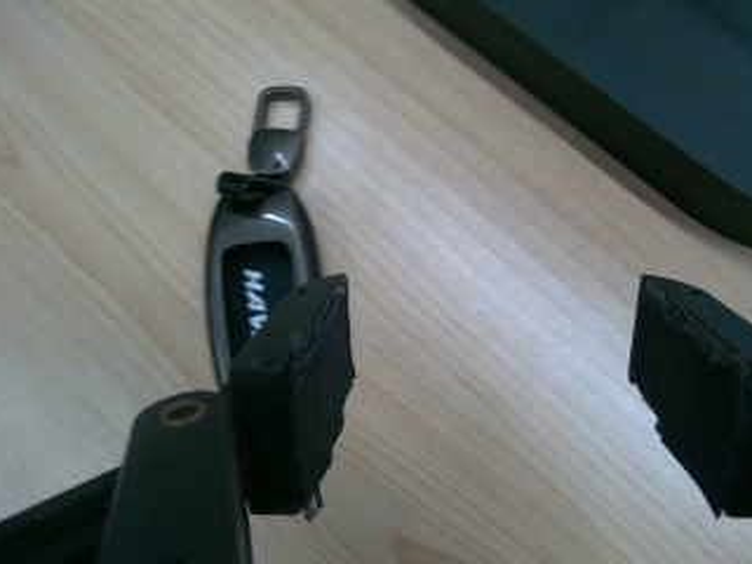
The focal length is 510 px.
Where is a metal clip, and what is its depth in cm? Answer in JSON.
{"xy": [273, 146], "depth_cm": 20.1}
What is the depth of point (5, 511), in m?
0.17
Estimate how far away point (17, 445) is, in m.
0.18
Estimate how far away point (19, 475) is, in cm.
17.7
